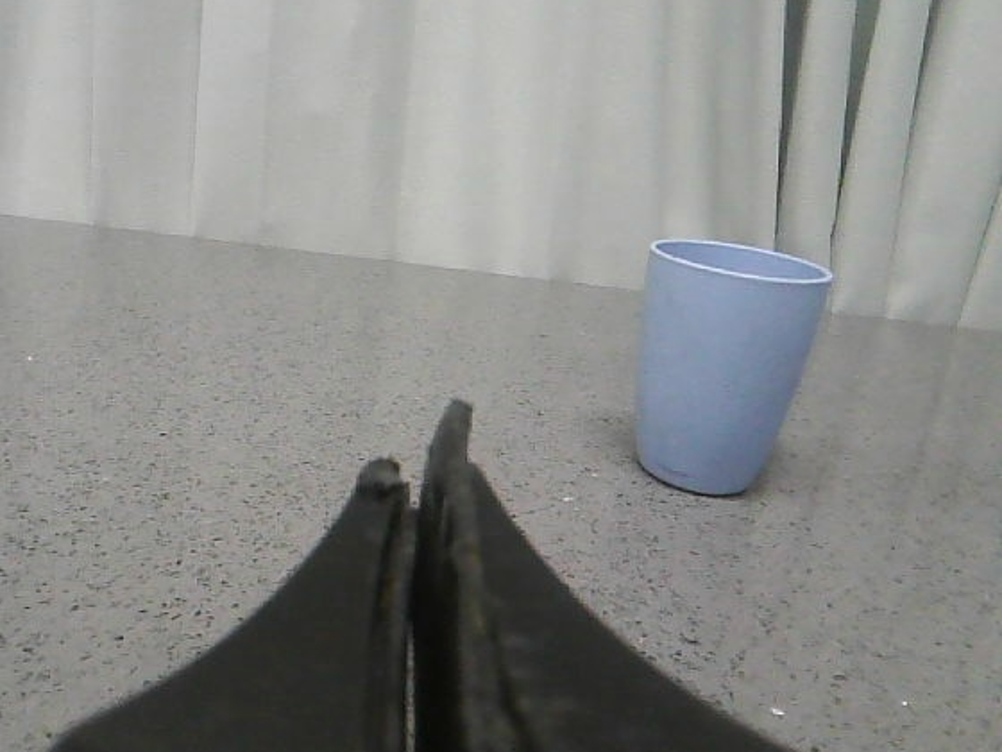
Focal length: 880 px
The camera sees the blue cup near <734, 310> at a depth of 365 mm.
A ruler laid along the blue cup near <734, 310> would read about 121 mm.
